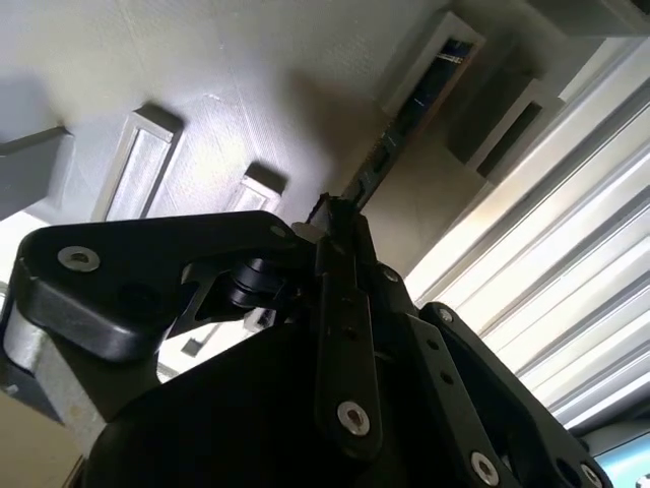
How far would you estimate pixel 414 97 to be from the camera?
0.149 metres

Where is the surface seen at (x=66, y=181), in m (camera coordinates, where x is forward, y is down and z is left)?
(0.171, -0.026, 0.110)

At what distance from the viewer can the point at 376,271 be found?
0.121 metres

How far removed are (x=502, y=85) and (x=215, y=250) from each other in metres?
0.127

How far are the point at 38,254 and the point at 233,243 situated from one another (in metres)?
0.040

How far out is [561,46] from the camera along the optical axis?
0.145 m

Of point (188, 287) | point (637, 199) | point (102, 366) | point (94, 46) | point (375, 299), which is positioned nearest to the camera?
point (102, 366)

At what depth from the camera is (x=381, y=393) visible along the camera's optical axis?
0.262 ft

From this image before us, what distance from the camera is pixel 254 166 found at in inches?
6.57

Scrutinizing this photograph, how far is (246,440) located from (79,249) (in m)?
0.046

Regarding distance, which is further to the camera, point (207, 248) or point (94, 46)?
point (94, 46)

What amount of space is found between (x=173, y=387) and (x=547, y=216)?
179 millimetres

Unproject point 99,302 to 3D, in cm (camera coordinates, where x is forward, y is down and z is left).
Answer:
(6.6, 1.0, 3.7)

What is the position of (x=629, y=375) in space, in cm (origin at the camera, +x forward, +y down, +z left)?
(23.0, 7.7, -17.7)

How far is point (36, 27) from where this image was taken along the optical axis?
5.69 inches

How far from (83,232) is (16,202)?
0.109m

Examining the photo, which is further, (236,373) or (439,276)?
(439,276)

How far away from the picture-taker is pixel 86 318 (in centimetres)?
6.4

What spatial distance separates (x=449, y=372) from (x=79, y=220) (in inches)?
6.70

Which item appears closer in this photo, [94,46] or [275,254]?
[275,254]

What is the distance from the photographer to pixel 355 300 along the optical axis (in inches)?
3.76

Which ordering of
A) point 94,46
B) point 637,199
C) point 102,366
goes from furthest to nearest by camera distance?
point 637,199 > point 94,46 > point 102,366

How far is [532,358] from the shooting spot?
0.225 m
